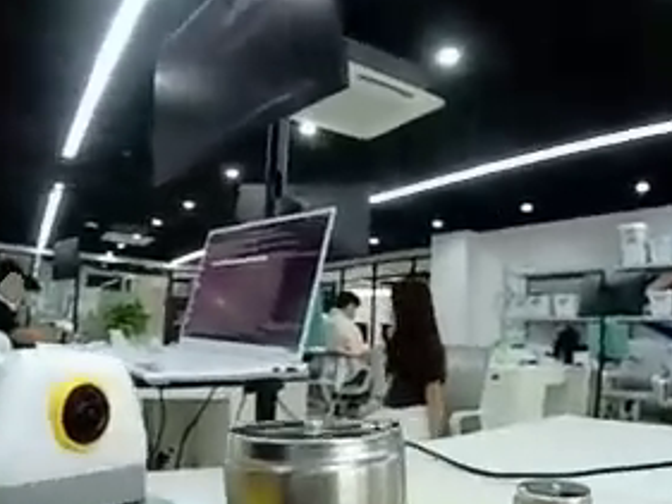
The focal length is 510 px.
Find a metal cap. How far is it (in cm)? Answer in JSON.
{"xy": [300, 474], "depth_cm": 10.4}
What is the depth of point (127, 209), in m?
5.204
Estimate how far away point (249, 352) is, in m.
0.762
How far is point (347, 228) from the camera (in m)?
2.108
